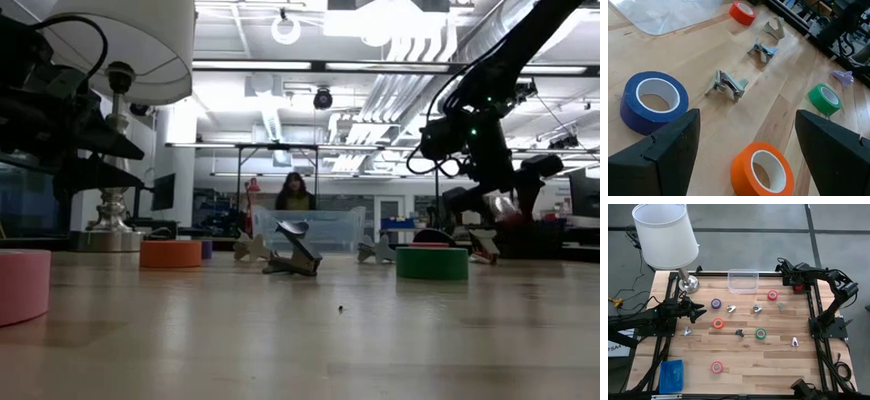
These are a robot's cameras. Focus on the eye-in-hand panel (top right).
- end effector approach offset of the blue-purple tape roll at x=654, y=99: 0.110 m
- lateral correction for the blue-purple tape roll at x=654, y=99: left
